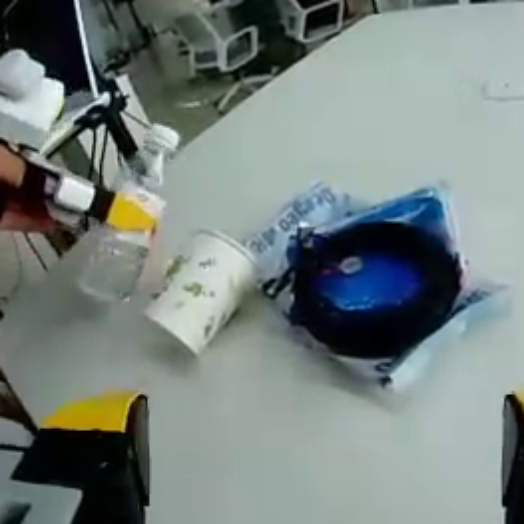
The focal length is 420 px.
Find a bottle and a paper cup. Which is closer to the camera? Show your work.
Bottle: at (116, 254), depth ≈ 32.6 cm
Paper cup: at (212, 273), depth ≈ 28.9 cm
Compare the depths: 28.9 < 32.6
Closer: paper cup
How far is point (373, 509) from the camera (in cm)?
17.2
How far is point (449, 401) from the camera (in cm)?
21.0
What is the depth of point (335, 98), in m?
0.63
